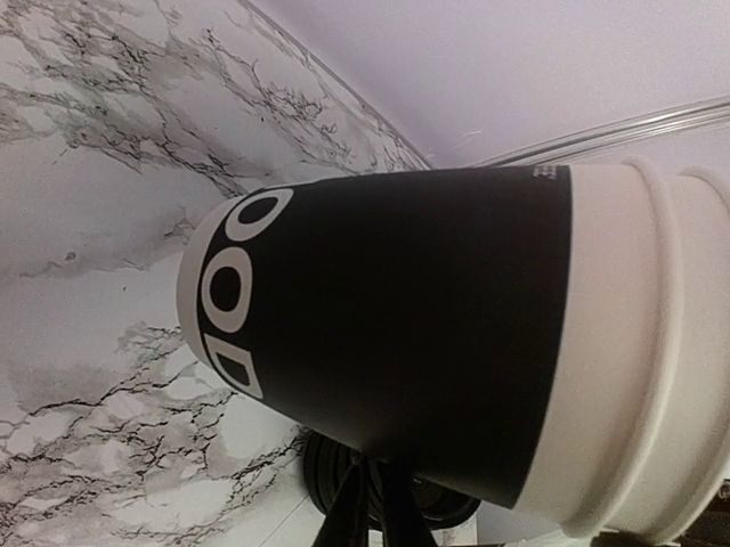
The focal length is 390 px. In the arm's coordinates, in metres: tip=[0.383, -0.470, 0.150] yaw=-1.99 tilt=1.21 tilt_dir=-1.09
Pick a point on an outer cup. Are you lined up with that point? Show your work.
Outer cup: pixel (528, 318)
Spot straight below the gripper: (147, 444)
Gap right in the picture ≈ -0.033 m (as if seen from straight overhead; perspective puts the point's pixel right of the landing spot)
Gap up in the picture ≈ 0.028 m
Picture right, in the arm's axes = (cos(yaw), sin(yaw)) = (cos(-1.99), sin(-1.99)) = (-0.407, -0.913)
Picture up, in the arm's axes = (-sin(yaw), cos(yaw)) = (0.913, -0.407)
Move = gap right × picture right + gap up × picture up = -0.033 × (-0.407, -0.913) + 0.028 × (0.913, -0.407) = (0.039, 0.019) m
Goal = tip + move = (0.383, -0.470) + (0.039, 0.019) = (0.422, -0.451) m
Distance to move = √(0.039² + 0.019²) = 0.043 m
Lined up (within 0.02 m)? 0.043 ≥ 0.02, so no
